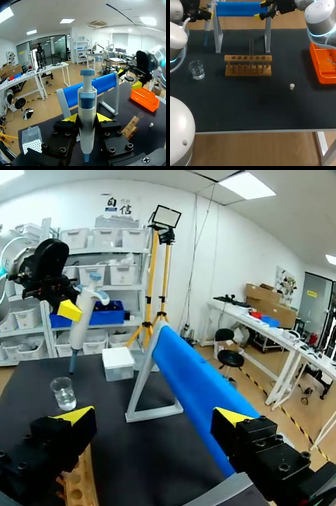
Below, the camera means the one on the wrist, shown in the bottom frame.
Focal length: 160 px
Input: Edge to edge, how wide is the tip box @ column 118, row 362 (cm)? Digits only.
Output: 10.8
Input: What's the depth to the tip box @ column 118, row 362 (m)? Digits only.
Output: 0.560
